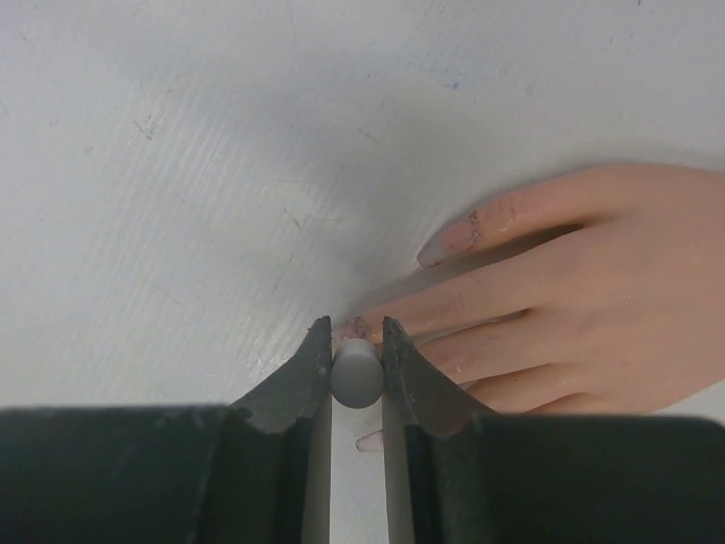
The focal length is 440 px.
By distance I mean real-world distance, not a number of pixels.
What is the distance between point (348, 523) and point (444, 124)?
0.17 metres

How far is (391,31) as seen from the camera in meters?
0.16

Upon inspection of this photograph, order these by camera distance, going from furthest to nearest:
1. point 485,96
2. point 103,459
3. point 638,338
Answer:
point 485,96 > point 638,338 > point 103,459

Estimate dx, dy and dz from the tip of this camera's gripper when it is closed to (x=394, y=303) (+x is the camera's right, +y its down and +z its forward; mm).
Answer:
(13, -8, 14)

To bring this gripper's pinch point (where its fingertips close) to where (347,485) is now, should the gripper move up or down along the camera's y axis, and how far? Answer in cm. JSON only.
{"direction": "down", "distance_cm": 7.2}

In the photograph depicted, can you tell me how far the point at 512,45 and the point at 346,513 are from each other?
201 millimetres

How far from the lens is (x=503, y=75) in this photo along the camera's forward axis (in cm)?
16.3

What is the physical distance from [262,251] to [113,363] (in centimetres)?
8.0

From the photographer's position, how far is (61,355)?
183 mm

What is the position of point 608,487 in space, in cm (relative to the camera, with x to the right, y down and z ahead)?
(1.8, 1.5, 3.2)

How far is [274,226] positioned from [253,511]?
0.463 feet

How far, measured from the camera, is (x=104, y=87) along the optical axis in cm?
16.6

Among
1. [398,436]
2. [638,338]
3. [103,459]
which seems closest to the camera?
[103,459]

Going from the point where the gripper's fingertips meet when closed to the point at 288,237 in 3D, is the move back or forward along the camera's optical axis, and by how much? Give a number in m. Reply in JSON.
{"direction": "forward", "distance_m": 0.024}

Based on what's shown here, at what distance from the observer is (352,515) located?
0.19m

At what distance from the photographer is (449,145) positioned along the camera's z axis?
6.57 inches

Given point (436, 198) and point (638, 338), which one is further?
point (436, 198)

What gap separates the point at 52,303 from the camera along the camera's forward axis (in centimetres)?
18.0

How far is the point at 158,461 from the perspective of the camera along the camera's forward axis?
0.03 metres

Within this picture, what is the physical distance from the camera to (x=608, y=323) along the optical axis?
0.457 ft

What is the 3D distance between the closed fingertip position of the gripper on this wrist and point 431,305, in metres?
0.03

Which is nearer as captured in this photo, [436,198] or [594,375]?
[594,375]

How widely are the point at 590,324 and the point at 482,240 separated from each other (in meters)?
0.04

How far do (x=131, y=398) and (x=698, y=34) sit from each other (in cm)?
26.1

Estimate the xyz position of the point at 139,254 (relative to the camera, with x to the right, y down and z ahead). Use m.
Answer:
(-0.089, -0.009, 0.176)

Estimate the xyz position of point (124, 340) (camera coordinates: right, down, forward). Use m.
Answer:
(-0.099, 0.026, 0.181)

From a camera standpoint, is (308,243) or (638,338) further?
(308,243)
